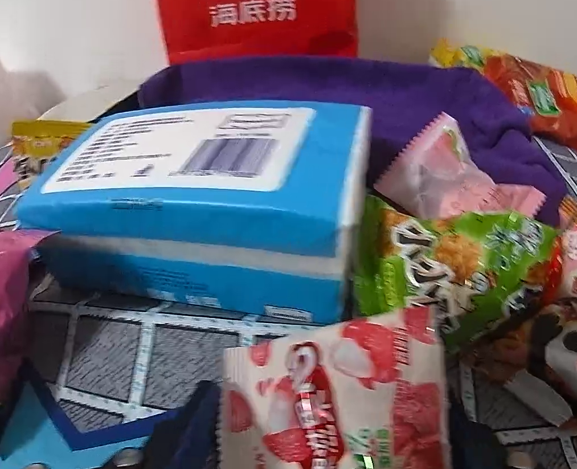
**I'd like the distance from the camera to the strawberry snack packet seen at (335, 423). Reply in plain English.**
The distance between the lens and the strawberry snack packet seen at (335, 423) is 83 mm.

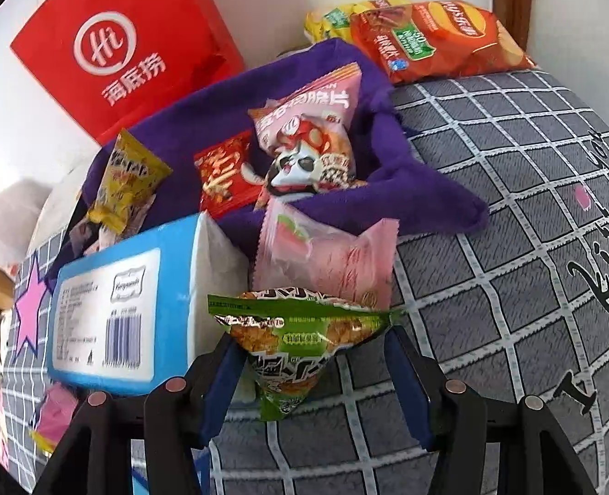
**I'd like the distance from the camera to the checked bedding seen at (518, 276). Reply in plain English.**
The distance between the lens and the checked bedding seen at (518, 276) is 121 mm.

